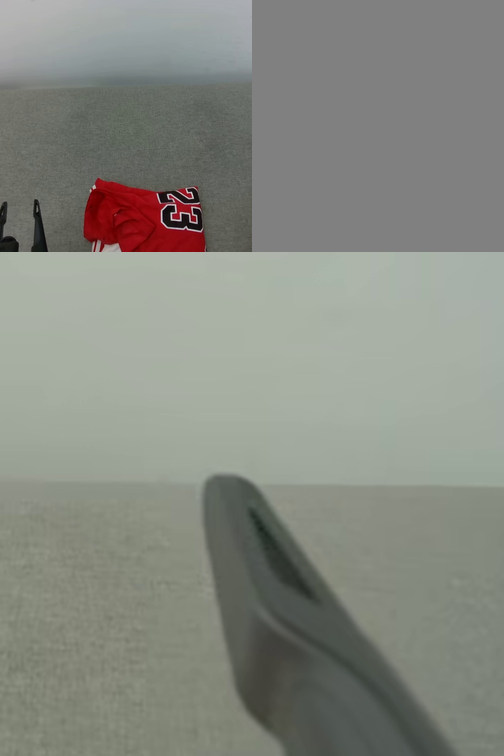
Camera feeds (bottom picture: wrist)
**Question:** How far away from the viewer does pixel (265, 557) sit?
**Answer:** 9.8 centimeters

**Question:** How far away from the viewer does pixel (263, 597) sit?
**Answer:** 9.0 centimeters

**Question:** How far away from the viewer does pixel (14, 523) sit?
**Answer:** 43.1 centimeters

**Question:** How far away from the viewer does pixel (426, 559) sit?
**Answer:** 44.5 centimeters

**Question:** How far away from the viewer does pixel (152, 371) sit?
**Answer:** 66.4 centimeters

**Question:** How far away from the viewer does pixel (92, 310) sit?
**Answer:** 63.5 centimeters

